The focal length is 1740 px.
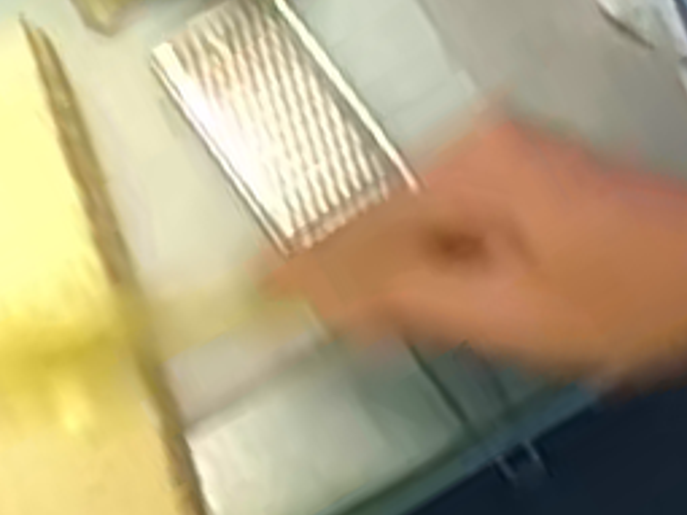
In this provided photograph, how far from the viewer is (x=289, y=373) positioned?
0.583 m

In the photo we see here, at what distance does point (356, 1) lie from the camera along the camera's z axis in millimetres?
602

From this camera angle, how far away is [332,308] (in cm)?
50.2

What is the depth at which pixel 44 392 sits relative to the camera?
535 millimetres

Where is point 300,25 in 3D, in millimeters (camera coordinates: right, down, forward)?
(-15, -80, 599)

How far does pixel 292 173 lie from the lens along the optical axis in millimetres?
591

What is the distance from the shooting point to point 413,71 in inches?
23.53

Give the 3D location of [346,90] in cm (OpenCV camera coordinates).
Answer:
(0.1, -5.7, 59.8)

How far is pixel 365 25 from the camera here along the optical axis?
60.1cm

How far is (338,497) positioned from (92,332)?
0.106 metres

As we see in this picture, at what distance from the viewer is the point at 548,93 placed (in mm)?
614

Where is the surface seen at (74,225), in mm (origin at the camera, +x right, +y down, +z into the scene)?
(-85, -10, 543)

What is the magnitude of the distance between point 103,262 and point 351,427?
0.342 feet

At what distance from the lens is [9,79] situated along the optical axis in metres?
0.549

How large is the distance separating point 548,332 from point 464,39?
0.166 metres
